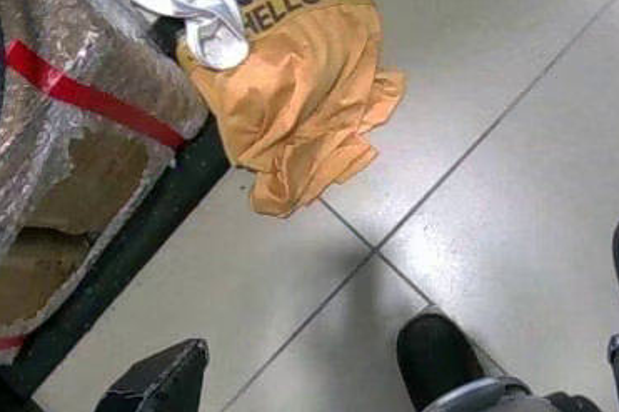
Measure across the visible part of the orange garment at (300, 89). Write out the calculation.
Actual size ≈ 15.9 cm
Edge pixels: (220, 130), (377, 52)
Size in pixels = sqrt((377 - 220)^2 + (130 - 52)^2) = 175 px
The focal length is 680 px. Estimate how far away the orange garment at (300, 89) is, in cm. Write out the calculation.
Distance = focal length * actual size / size in pixels = 680 * 15.9 / 175 = 61.8 cm
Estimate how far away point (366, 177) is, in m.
0.634
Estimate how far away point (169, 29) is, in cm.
58.3
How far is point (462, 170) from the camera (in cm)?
62.5
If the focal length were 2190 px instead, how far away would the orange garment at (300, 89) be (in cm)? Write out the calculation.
Distance = focal length * actual size / size in pixels = 2190 * 15.9 / 175 = 199.0 cm
